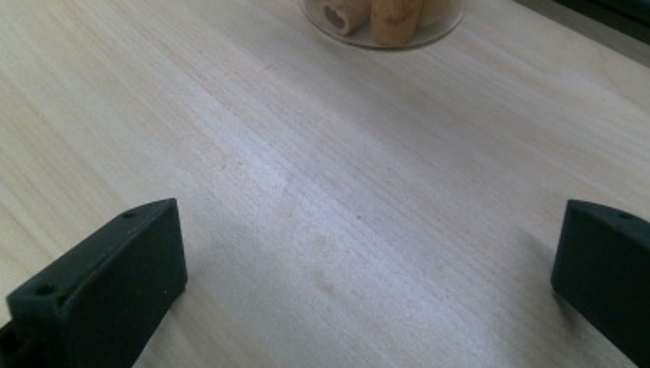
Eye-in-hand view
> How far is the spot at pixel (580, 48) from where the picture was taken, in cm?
13.2 centimetres
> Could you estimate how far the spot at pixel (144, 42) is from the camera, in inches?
5.4 inches
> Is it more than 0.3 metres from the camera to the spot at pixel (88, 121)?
no
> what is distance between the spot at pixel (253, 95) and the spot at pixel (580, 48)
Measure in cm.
11.6 centimetres
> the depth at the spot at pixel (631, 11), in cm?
12.5 centimetres
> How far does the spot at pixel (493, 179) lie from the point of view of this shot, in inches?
4.3 inches
